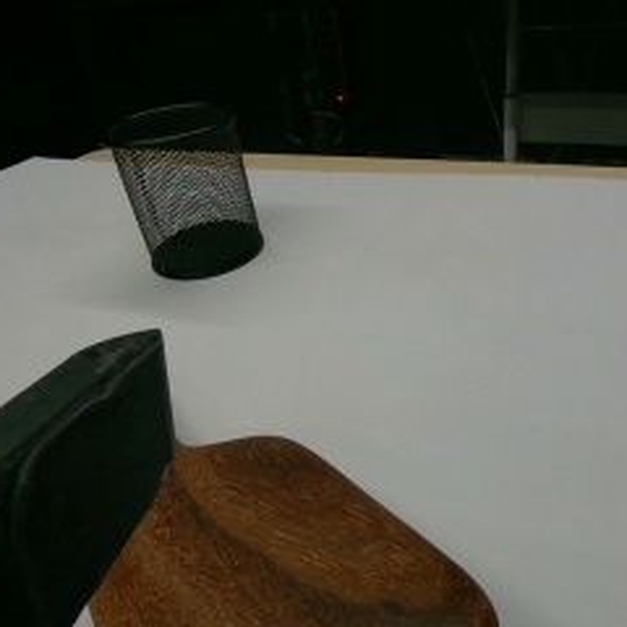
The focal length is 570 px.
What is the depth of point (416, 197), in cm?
47.1
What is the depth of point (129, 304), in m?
0.37
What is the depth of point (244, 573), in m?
0.17
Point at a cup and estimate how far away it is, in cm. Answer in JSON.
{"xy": [173, 144], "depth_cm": 34.0}
